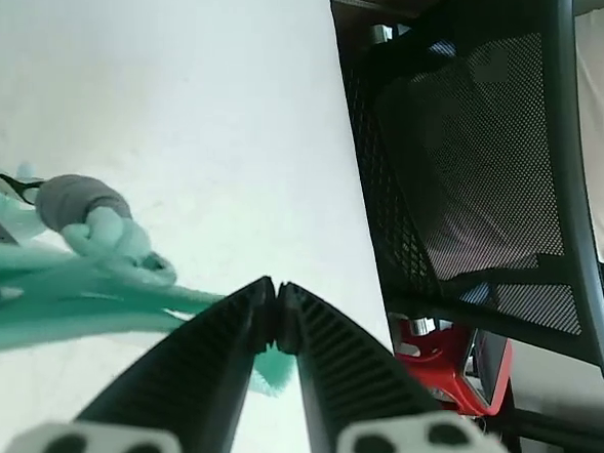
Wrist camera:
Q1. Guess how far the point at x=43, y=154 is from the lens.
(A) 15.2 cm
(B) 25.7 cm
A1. B

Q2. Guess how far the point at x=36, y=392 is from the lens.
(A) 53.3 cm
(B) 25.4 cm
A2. B

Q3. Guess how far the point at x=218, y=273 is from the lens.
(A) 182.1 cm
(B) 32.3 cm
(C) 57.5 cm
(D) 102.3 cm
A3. B

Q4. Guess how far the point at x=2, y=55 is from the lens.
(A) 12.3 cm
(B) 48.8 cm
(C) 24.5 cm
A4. C

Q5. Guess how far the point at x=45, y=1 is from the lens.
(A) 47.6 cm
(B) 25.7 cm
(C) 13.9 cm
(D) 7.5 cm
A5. B

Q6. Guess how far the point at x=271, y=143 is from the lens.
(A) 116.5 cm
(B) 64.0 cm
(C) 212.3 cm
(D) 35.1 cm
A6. D

